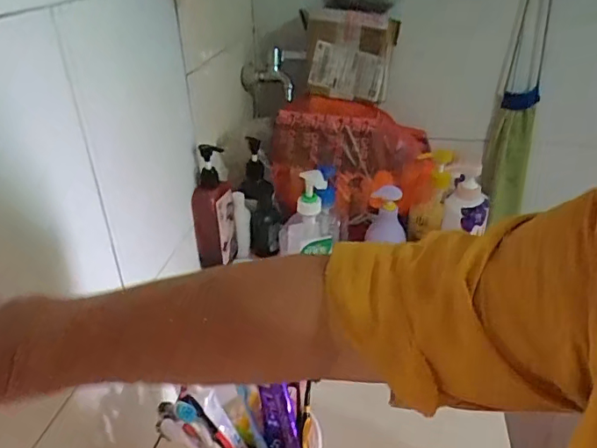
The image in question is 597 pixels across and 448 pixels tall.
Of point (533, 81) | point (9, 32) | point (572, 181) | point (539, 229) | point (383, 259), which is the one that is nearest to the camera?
point (539, 229)

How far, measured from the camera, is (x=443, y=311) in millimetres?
272

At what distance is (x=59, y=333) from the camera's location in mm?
289

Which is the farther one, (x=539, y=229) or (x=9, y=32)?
(x=9, y=32)

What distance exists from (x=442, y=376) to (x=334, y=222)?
543mm

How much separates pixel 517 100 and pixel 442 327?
68.4cm

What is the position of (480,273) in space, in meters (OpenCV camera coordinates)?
(0.095, 0.026, 0.267)

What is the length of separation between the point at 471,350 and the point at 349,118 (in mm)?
603

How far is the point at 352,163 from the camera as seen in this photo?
33.99 inches

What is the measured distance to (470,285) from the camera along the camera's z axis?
26.9 centimetres

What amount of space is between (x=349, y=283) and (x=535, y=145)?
0.67 metres

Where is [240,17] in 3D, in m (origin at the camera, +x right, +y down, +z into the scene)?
(-0.093, -0.328, 0.811)

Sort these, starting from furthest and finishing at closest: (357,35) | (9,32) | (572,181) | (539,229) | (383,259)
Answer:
(572,181) → (357,35) → (9,32) → (383,259) → (539,229)

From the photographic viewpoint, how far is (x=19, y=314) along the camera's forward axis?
289 mm

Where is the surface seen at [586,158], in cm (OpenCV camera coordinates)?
(51.6, -11.7, 91.6)

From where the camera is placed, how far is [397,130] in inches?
33.52

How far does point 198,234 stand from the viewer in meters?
0.76

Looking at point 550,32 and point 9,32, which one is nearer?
point 9,32

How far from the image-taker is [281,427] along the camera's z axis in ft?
1.94

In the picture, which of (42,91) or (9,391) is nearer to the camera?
(9,391)

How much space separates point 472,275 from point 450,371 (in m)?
0.06

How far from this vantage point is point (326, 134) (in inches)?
33.38

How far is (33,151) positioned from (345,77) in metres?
0.50
